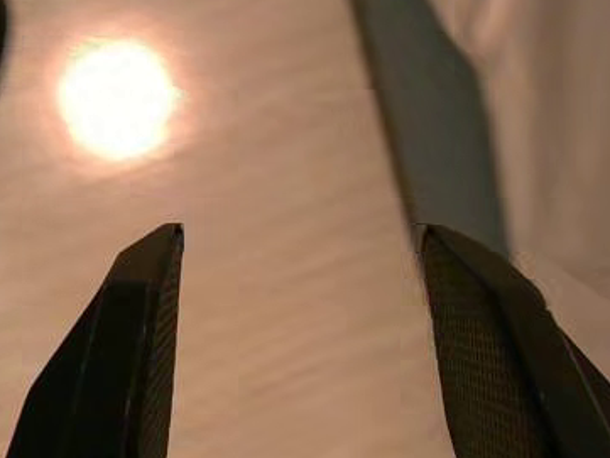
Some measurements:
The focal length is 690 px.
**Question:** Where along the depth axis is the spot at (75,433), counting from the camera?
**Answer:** 6.7 centimeters

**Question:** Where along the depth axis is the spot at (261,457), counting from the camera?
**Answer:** 83.7 centimeters

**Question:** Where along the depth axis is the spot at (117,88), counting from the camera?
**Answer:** 59.3 centimeters

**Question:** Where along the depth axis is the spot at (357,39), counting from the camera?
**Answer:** 64.0 centimeters

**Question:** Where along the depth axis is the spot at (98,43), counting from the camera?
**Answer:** 57.2 centimeters

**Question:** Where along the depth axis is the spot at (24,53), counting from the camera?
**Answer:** 56.3 centimeters

